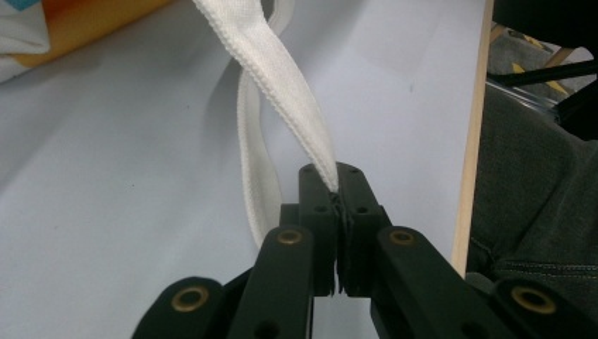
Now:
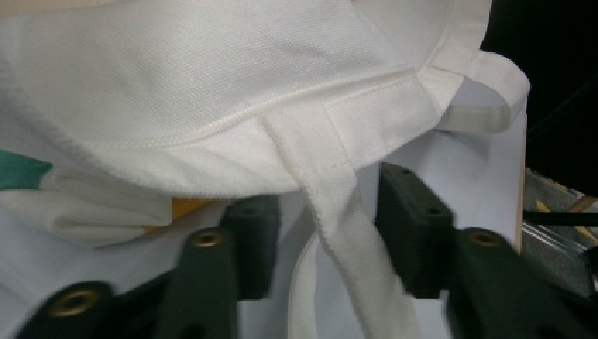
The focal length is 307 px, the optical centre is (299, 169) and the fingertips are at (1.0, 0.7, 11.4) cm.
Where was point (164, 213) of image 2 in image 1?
[35, 35]
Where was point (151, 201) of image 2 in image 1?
[8, 19]
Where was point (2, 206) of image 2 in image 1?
out of view
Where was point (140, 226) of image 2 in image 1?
[7, 55]
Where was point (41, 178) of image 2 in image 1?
out of view
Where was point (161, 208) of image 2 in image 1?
[27, 27]
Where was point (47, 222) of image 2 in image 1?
out of view
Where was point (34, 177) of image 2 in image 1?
out of view
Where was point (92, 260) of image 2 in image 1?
out of view
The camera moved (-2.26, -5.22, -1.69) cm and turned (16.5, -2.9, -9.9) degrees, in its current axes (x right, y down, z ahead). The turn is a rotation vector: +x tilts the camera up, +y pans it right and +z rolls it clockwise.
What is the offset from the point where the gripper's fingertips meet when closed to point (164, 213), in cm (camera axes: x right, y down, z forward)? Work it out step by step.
Match in image 1: (35, 35)
Lens distortion: small
Without the rotation = (35, 35) rotated by (-16.5, 2.9, 9.9) degrees = (99, 98)
Disparity in y = 98 − 213 = -115 px
Pixels from centre = 98 − 169 = -71 px
Depth = (focal length × move down − pixels from centre × move ahead) ÷ disparity = (307 × (-5.22) − (-71) × (-1.69)) ÷ (-115) = (-1602.54 − 119.99) ÷ (-115) = -1722.53 ÷ (-115) = 15.0 cm
Right of the camera = (x − centre x) × depth ÷ focal length = (164 − 299) × 15.0 ÷ 307 = -6.6 cm
Down from the camera = (y − centre y) × depth ÷ focal length = (213 − 169) × 15.0 ÷ 307 = 2.1 cm
Offset = (right, down, depth) − fingertips = (-6.6, 2.1, 15.0) − (1.0, 0.7, 11.4) = (-7.6, 1.4, 3.6) cm
Between the fingers? no
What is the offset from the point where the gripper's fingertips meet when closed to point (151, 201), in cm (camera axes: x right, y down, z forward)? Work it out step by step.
Match in image 1: (8, 19)
Lens distortion: small
Without the rotation = (8, 19) rotated by (-16.5, 2.9, 9.9) degrees = (82, 82)
Disparity in y = 82 − 201 = -119 px
Pixels from centre = 82 − 169 = -87 px
Depth = (focal length × move down − pixels from centre × move ahead) ÷ disparity = (307 × (-5.22) − (-87) × (-1.69)) ÷ (-119) = (-1602.54 − 147.03) ÷ (-119) = -1749.57 ÷ (-119) = 14.7 cm
Right of the camera = (x − centre x) × depth ÷ focal length = (151 − 299) × 14.7 ÷ 307 = -7.1 cm
Down from the camera = (y − centre y) × depth ÷ focal length = (201 − 169) × 14.7 ÷ 307 = 1.5 cm
Offset = (right, down, depth) − fingertips = (-7.1, 1.5, 14.7) − (1.0, 0.7, 11.4) = (-8.1, 0.8, 3.3) cm
Between the fingers? no
